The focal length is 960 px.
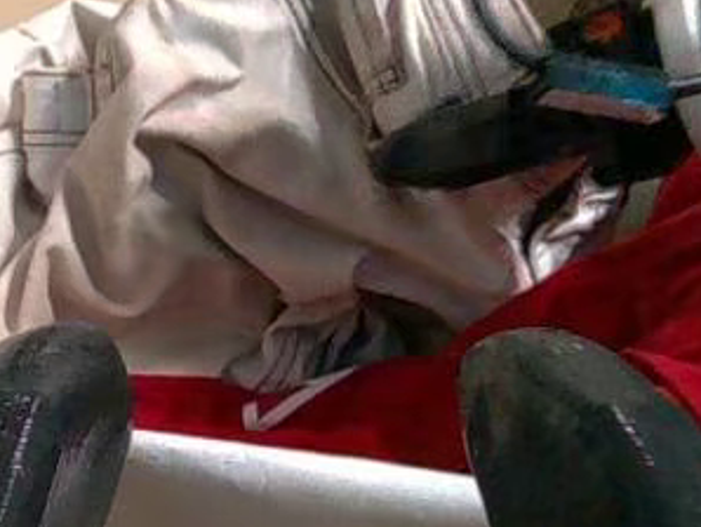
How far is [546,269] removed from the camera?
42.5 cm

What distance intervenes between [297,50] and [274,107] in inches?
1.31

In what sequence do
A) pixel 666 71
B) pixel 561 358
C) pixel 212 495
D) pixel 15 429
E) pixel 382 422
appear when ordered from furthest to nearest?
pixel 382 422 → pixel 666 71 → pixel 212 495 → pixel 561 358 → pixel 15 429

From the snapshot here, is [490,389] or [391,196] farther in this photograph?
[391,196]

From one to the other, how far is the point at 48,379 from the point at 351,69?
360mm

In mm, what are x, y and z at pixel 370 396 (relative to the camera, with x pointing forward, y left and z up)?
(403, -7, -57)

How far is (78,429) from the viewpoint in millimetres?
78

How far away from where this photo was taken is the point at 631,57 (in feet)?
1.050

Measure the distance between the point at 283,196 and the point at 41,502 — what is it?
0.344m

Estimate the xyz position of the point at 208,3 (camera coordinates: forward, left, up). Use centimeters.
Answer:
(41.7, 6.3, 11.4)

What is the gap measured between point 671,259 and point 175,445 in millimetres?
212

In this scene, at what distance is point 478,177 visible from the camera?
351 mm

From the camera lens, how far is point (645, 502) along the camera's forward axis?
0.070 meters

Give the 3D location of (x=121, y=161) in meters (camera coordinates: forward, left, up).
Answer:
(0.386, 0.095, 0.041)

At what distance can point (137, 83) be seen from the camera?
0.387 metres

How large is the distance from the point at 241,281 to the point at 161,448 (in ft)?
0.619

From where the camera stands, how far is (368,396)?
15.85 inches

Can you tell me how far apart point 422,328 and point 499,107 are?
0.409 feet

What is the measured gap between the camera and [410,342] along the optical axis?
1.426 feet

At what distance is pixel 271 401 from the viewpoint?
1.332 ft

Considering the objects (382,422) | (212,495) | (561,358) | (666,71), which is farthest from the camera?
(382,422)

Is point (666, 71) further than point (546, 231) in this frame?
No

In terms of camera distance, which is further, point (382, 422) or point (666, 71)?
point (382, 422)
